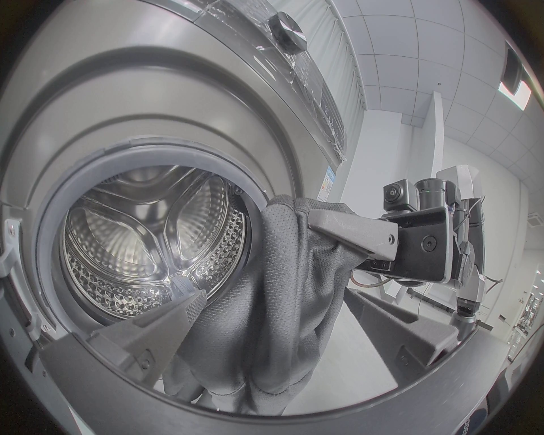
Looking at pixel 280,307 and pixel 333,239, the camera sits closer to pixel 280,307.
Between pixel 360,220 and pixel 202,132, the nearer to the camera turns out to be pixel 360,220.
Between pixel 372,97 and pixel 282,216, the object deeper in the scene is pixel 372,97.
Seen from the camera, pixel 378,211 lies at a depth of 201 centimeters.
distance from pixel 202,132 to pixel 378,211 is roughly 258 centimeters
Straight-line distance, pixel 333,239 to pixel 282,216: 4 centimeters.
